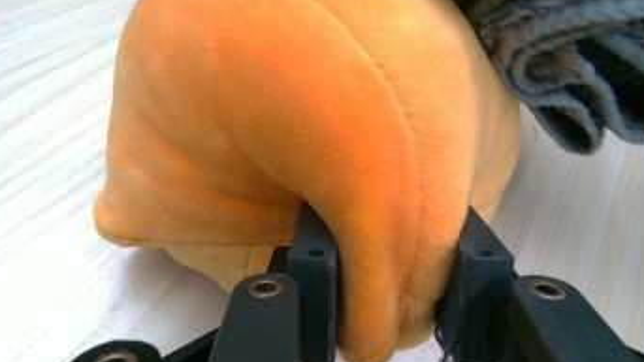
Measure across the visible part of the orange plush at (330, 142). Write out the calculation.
Real size ≈ 7.7 cm
Edge pixels: (122, 34), (464, 212)
Size in pixels = √((464 - 122)² + (212 - 34)²) = 386 px
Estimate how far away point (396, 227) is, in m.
0.076
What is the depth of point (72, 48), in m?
0.196
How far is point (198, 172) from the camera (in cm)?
9.1
